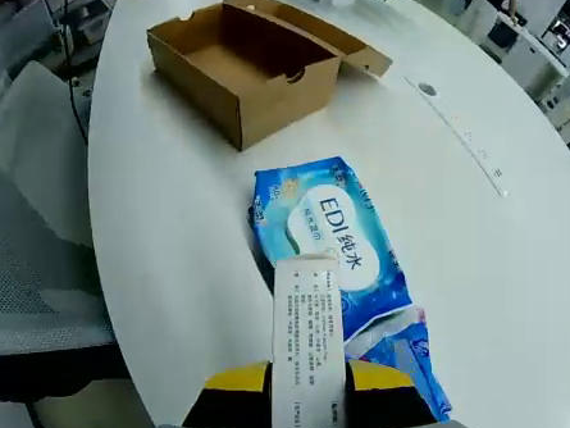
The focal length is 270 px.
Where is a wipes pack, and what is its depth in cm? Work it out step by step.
Position in the image: (311, 208)
Edge pixels: (284, 167), (369, 321)
Span in pixels = sqrt((369 - 284)^2 + (321 - 167)^2) = 176 px
Actual span ≈ 16.8 cm
Depth = focal length * actual span / span in pixels = 270 * 16.8 / 176 = 25.8 cm
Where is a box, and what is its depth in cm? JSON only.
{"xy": [254, 60], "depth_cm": 37.8}
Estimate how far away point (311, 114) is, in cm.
35.1
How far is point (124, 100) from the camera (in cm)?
32.3
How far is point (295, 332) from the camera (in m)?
0.101
